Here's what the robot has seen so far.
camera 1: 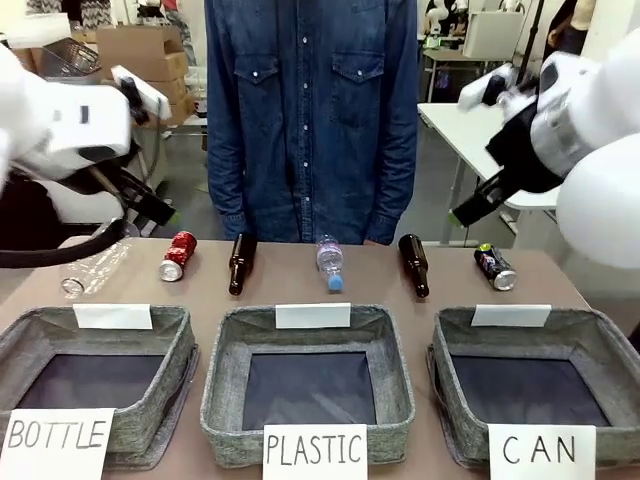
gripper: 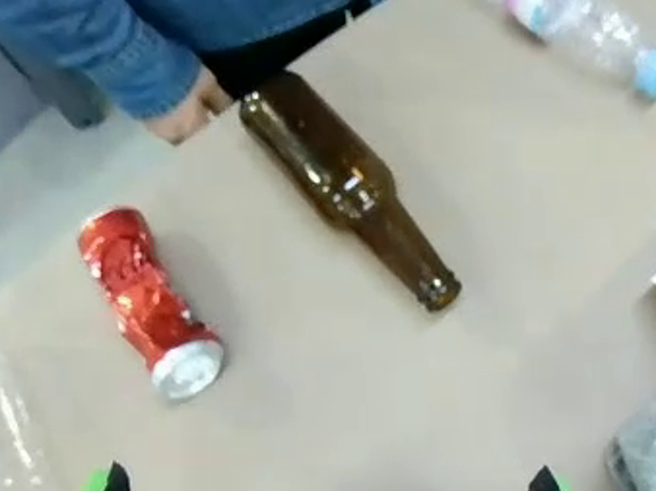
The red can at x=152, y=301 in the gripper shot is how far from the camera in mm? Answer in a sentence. The estimated depth of the red can at x=152, y=301 in the gripper shot from the camera is 443 mm.
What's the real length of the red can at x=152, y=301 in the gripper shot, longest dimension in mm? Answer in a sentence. Measured end to end, the red can at x=152, y=301 in the gripper shot is approximately 139 mm.
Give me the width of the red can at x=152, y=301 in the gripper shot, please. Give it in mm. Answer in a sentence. Side to side, the width of the red can at x=152, y=301 in the gripper shot is about 42 mm.
